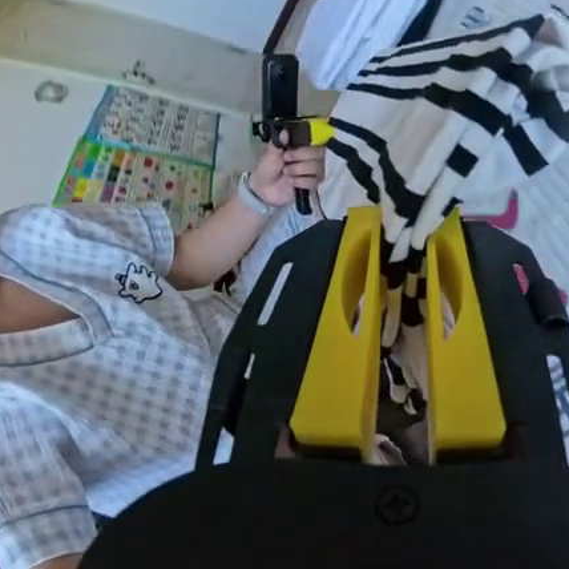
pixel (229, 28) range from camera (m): 2.60
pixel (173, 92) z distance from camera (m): 2.19
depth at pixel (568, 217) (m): 0.24
